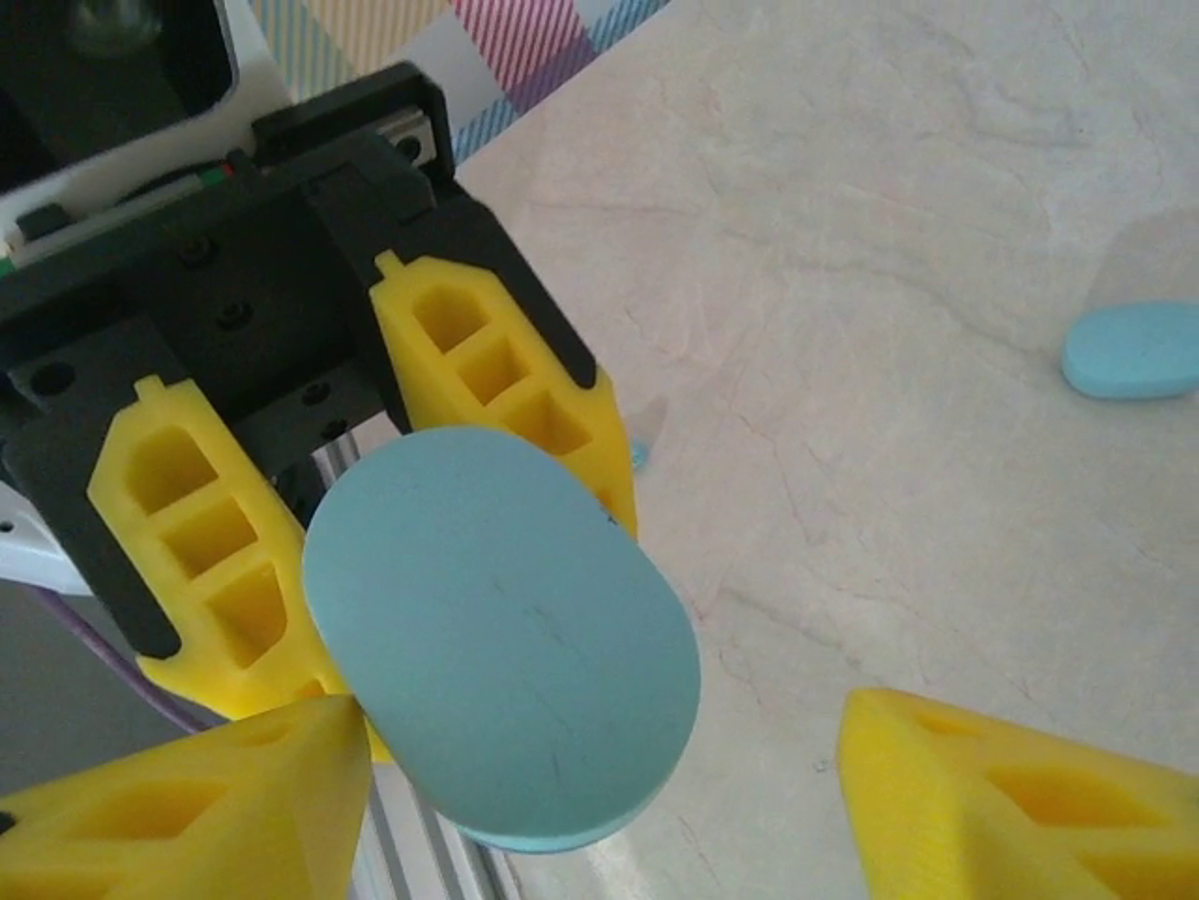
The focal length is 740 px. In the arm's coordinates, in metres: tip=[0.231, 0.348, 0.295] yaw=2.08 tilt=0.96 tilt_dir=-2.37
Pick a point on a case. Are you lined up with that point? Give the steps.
Case: pixel (501, 640)
Going straight down, the gripper lands at: (602, 730)
Error right in the image ≈ -0.010 m
Error up in the image ≈ 0.011 m
Image right, in the arm's axes = (cos(yaw), sin(yaw)) = (cos(2.08), sin(2.08)) = (-0.487, 0.873)
Image up, in the arm's axes = (-sin(yaw), cos(yaw)) = (-0.873, -0.487)
Move = error right * image right + error up * image up = -0.010 * (-0.487, 0.873) + 0.011 * (-0.873, -0.487) = (-0.005, -0.014) m
Goal = tip + move = (0.231, 0.348) + (-0.005, -0.014) = (0.226, 0.334) m
Length of the move = sqrt((-0.005)^2 + (-0.014)^2) = 0.015 m
Lined up (within 0.02 m)? 0.015 < 0.02, so yes
